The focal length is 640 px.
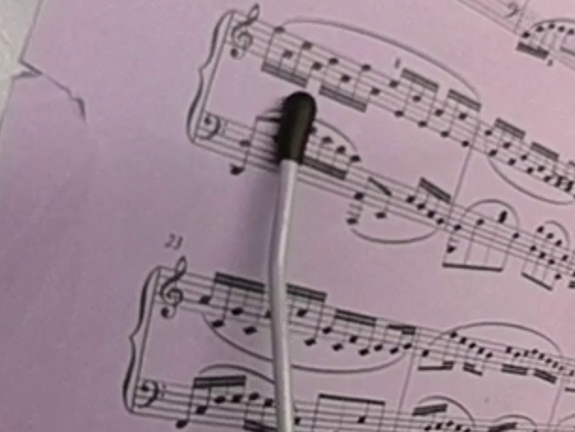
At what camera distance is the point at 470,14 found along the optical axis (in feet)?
0.394

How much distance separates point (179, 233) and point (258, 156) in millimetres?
19

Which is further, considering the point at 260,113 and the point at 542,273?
the point at 542,273

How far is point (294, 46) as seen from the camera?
10.7 cm

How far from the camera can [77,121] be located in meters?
0.093

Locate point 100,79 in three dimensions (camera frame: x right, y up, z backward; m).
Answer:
(-0.028, 0.021, -0.094)

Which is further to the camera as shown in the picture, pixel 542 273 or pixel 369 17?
pixel 542 273

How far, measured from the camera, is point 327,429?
118mm

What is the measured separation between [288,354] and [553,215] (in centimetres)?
7.2

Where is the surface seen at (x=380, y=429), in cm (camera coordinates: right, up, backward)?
(1.9, -4.3, -12.5)

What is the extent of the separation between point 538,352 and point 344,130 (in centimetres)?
7.8

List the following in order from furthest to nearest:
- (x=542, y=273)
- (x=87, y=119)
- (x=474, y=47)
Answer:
(x=542, y=273) → (x=474, y=47) → (x=87, y=119)

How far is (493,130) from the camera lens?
0.128 m

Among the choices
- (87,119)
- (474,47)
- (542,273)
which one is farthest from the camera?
(542,273)

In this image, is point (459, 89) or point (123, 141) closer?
point (123, 141)

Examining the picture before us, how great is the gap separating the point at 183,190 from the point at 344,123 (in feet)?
0.104

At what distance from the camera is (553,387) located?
15.2 cm

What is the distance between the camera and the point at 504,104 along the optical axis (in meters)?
0.128

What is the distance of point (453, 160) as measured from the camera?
12.5cm

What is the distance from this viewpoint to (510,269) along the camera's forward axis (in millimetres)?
137

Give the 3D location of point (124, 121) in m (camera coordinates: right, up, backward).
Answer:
(-0.025, 0.015, -0.096)
